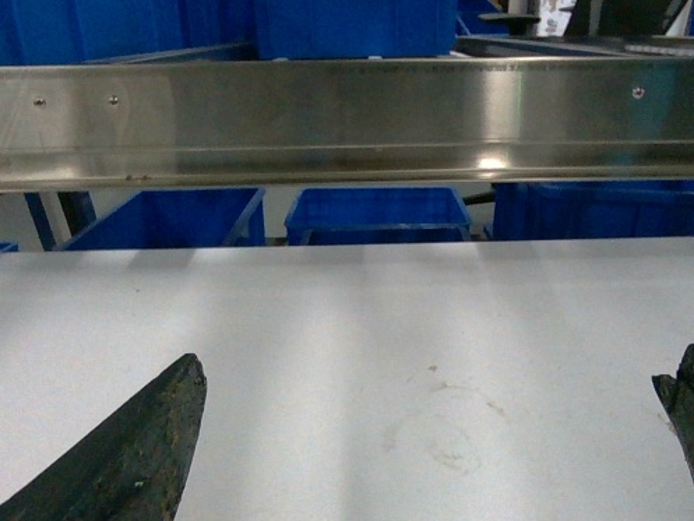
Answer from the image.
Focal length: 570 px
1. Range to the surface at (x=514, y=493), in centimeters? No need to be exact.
31 cm
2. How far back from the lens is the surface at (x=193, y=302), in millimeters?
483 mm
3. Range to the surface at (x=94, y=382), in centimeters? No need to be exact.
41 cm
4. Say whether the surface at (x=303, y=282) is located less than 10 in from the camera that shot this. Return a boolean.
False
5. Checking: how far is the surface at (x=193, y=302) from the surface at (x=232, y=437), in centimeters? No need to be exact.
16 cm
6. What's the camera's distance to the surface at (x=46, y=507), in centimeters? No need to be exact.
7 cm
